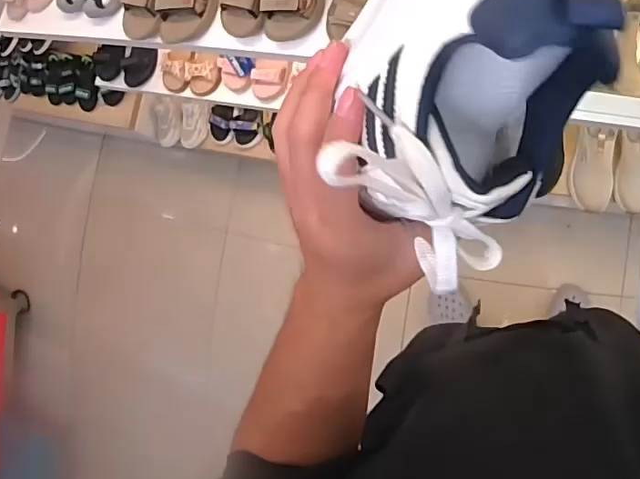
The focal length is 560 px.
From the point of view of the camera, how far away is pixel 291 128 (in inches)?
11.83

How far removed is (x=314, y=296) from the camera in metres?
0.35

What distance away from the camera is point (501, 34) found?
15.8 centimetres

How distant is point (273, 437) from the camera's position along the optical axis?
1.382ft

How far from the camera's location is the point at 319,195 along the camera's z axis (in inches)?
11.65

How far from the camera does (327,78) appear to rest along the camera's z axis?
0.928 feet

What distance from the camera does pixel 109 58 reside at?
1.32m

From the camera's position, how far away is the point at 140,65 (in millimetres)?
1347

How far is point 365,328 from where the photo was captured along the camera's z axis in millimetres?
378
